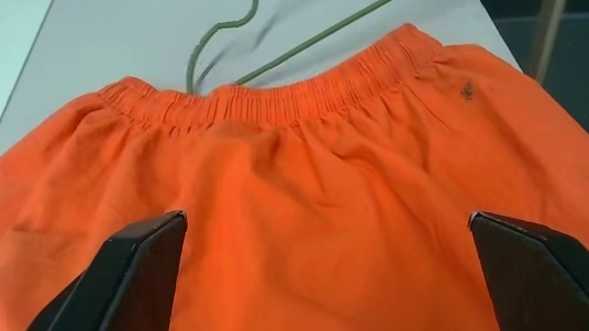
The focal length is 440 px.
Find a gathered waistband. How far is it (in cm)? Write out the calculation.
Location: (396, 57)
Endpoints: (129, 115), (431, 58)
Span in pixels = √((431 − 129)² + (115 − 58)²) = 307 px
Real span ≈ 19.3 cm
Distance = focal length × real span / span in pixels = 440 × 19.3 / 307 = 27.7 cm
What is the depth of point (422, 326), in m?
0.175
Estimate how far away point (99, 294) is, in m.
0.067
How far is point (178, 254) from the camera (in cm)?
9.9
